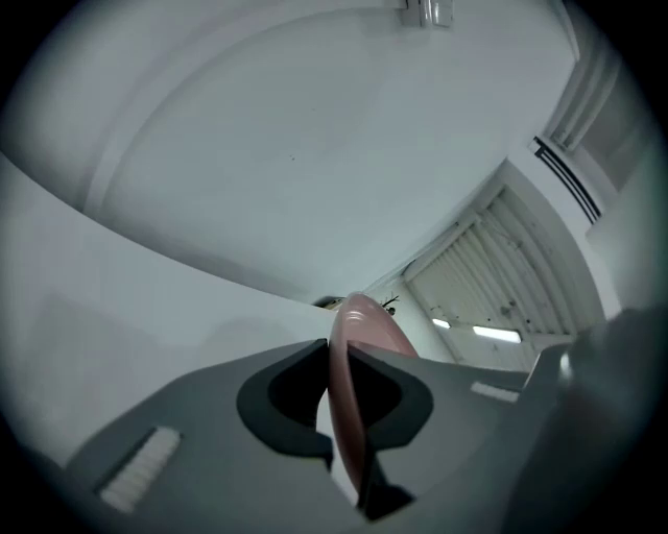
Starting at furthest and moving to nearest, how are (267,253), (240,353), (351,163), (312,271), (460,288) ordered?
(460,288) > (312,271) > (267,253) > (351,163) > (240,353)

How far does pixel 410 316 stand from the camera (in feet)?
13.90

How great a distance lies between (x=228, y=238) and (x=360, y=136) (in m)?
0.30

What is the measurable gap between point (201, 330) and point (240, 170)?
21.2cm

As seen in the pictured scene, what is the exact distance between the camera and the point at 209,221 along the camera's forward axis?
0.696ft

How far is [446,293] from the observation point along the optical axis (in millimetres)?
3098

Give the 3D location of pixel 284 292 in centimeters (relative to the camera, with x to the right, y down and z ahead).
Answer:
(-18.2, 11.6, 62.7)

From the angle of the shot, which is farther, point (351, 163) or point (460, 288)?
point (460, 288)

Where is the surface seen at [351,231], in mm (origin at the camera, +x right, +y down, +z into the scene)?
(70, -105, 485)

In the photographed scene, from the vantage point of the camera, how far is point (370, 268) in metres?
1.06

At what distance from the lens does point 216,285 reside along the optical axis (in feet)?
0.70

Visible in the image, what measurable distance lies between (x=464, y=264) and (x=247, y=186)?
3.05m

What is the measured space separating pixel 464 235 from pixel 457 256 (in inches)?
20.17

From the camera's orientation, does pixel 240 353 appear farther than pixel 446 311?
No

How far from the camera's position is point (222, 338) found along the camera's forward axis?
17.2cm

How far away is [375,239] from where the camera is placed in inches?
25.66

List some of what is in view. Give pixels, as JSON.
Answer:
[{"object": "plate", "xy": [360, 322]}]

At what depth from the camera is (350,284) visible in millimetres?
1147
